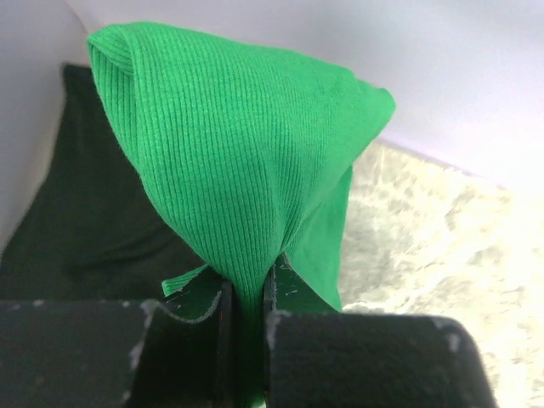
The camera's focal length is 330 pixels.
How far back from the lens is the spot at [374, 79]?

It's about 23.8 cm away.

In three-dimensional space, how far apart are the spot at [505, 198] and the spot at [53, 189]?

It comes to 43.7 cm.

Looking at this photo, what's the depth of the spot at [274, 45]?

It's 23.7 cm away.

i need the depth for the spot at [438, 213]

Depth: 33.5 cm.

From the viewpoint of this shot, is the spot at [463, 144] under 14 cm away?

No

Not the pixel distance, the real one: how far is the spot at [274, 45] from the spot at [438, 213]?

Around 22.9 cm.

Judge whether the spot at [441, 221] lies more than 18 cm away from the camera.

Yes

